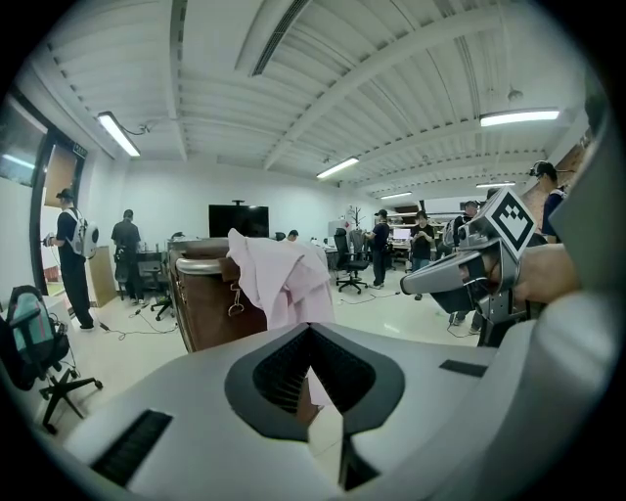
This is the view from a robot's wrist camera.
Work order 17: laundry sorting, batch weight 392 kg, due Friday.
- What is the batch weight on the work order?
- The batch weight is 392 kg.
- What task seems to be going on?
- A gripper seems to be handling a piece of pink cloth draped over a brown container.
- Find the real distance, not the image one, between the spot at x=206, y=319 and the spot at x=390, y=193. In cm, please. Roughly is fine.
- Approximately 587 cm.
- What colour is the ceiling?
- The ceiling is white.
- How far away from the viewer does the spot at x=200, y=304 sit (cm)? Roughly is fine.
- Approximately 22 cm.
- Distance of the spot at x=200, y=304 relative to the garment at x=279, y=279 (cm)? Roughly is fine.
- Approximately 16 cm.
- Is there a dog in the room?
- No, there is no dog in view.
